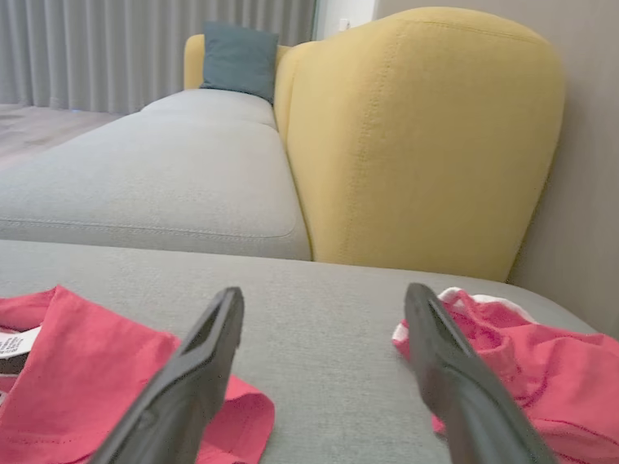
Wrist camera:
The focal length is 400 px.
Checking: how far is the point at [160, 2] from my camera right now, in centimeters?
326.8
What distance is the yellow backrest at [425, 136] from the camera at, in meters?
0.527
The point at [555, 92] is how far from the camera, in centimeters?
53.1
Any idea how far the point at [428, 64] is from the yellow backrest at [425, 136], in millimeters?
85
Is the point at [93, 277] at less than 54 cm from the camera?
yes
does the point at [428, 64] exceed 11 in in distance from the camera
yes
